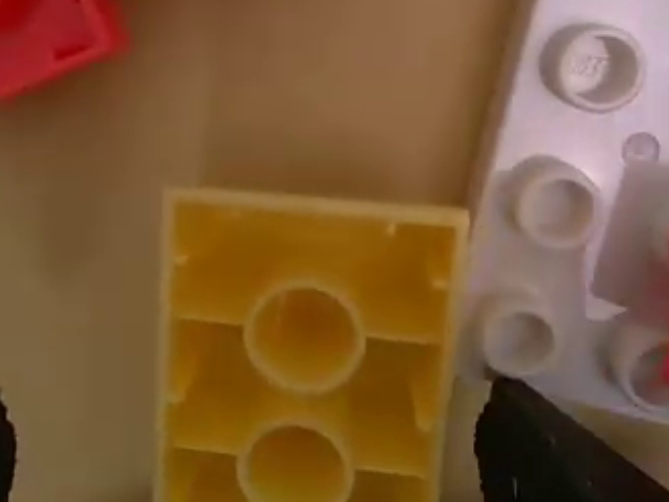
In the gripper's frame, what is the left/right and up/down move toward the yellow block at column 249, row 391?
0.001 m right, 0.009 m up
